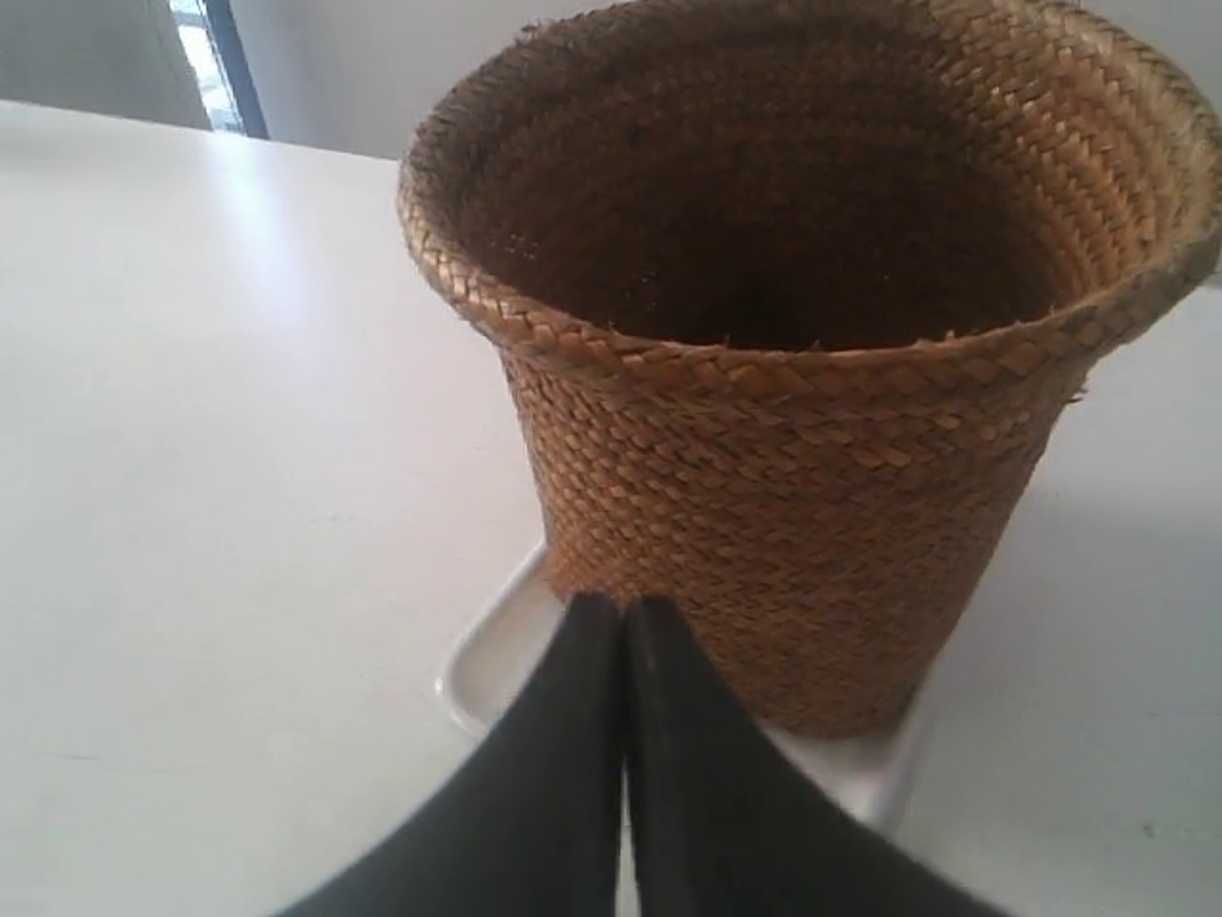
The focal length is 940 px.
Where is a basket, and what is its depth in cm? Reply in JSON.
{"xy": [795, 258], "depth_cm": 47.2}
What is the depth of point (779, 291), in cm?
48.6
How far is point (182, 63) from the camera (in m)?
1.319
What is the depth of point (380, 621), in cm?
45.0
